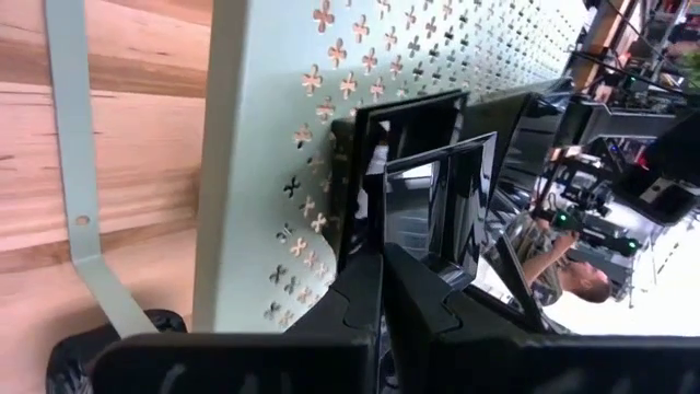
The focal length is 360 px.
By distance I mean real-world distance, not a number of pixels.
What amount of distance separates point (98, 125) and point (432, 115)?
0.616 feet

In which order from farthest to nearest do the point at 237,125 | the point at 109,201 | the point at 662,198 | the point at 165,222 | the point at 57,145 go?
the point at 662,198, the point at 165,222, the point at 109,201, the point at 57,145, the point at 237,125

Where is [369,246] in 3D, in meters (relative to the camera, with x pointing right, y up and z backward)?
(0.005, -0.013, -0.102)

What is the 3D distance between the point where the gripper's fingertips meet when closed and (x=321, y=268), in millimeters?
44

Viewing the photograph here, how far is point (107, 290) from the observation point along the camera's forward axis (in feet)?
0.673

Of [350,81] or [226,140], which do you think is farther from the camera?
[350,81]

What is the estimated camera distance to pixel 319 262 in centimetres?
14.3

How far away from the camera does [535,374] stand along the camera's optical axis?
0.036 m

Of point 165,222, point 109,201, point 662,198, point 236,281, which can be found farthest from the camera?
point 662,198

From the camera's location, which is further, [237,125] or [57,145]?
[57,145]

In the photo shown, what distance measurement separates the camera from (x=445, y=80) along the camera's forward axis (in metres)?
0.159

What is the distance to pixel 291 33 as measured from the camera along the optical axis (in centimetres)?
8.6

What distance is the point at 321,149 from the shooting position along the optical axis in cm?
11.4

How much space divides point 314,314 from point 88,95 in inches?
7.86

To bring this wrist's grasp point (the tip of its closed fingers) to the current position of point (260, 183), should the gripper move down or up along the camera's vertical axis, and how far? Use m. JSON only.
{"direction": "up", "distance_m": 0.024}

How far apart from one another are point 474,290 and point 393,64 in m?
0.674

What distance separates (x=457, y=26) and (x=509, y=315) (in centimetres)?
65.5

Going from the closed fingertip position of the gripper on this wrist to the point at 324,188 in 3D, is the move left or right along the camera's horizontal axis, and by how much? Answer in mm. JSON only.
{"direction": "left", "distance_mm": 20}

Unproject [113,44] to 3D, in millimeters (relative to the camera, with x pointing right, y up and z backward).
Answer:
(-128, 83, -187)

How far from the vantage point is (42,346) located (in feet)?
0.740

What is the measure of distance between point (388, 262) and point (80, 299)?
241 millimetres

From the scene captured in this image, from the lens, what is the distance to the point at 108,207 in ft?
0.725

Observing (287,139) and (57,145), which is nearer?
(287,139)

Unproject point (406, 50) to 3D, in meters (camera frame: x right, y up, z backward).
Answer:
(0.019, 0.054, -0.127)

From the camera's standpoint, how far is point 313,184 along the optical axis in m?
0.118

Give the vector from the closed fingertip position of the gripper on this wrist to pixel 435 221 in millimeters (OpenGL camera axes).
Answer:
(20, 11, -18)

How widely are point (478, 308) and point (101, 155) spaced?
0.739 feet
